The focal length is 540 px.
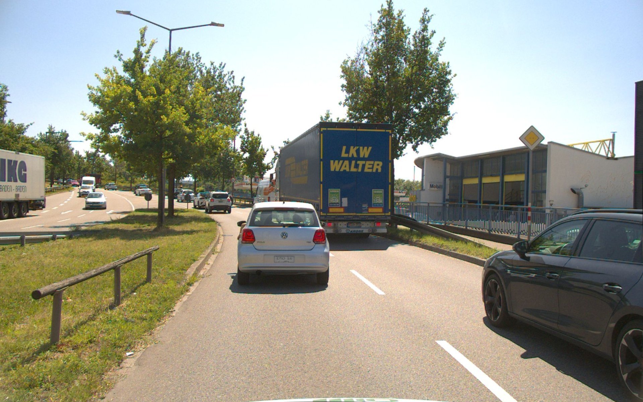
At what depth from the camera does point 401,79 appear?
21.9 meters

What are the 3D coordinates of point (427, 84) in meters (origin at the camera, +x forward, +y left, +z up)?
(23.67, -4.41, 4.70)

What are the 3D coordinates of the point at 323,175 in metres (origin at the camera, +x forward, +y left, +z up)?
(18.40, 0.12, 0.73)

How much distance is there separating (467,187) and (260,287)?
42.6 m

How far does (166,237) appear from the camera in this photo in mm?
18641

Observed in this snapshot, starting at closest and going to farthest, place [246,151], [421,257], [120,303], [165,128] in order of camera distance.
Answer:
[120,303]
[421,257]
[165,128]
[246,151]

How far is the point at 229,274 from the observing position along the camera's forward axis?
1116 cm

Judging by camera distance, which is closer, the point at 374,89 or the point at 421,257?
the point at 421,257

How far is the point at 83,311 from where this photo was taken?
22.0 feet

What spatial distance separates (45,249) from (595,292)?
13963mm

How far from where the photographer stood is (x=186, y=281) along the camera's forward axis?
960 cm

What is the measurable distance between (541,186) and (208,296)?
110ft

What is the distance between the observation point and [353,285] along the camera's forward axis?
9.79 meters

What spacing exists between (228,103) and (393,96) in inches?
492

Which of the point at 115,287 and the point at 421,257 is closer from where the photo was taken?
the point at 115,287

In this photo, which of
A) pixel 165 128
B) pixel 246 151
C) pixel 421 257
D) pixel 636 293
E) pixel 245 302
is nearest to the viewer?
pixel 636 293

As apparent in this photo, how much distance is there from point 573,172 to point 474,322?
33.8m

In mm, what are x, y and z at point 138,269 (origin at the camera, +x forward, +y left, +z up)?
(10700, 3719, -1350)

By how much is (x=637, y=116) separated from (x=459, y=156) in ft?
74.7

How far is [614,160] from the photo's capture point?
125 feet

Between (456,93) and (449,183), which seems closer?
(456,93)

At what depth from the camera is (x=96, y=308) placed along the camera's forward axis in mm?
6468

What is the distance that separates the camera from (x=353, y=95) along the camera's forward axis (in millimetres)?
24666
